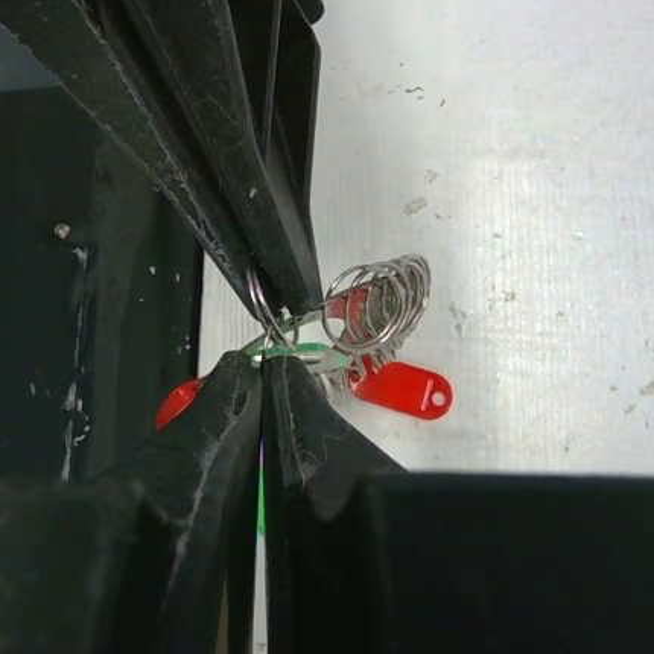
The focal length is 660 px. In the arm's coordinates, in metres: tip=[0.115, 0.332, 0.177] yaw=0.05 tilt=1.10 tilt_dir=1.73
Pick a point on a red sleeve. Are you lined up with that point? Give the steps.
Red sleeve: pixel (402, 388)
Where the gripper would land if it went straight down: (343, 403)
Error right in the image ≈ 0.028 m
Error up in the image ≈ 0.006 m
Image right, in the arm's axes = (cos(yaw), sin(yaw)) = (cos(0.05), sin(0.05)) = (0.999, 0.050)
Image up, in the arm's axes = (-sin(yaw), cos(yaw)) = (-0.050, 0.999)
Move = error right · image right + error up · image up = 0.028 · (0.999, 0.050) + 0.006 · (-0.050, 0.999) = (0.028, 0.007) m
Goal = tip + move = (0.115, 0.332) + (0.028, 0.007) = (0.143, 0.339) m
Distance to move = √(0.028² + 0.007²) = 0.029 m
Lined up (within 0.02 m)? 0.029 ≥ 0.02, so no
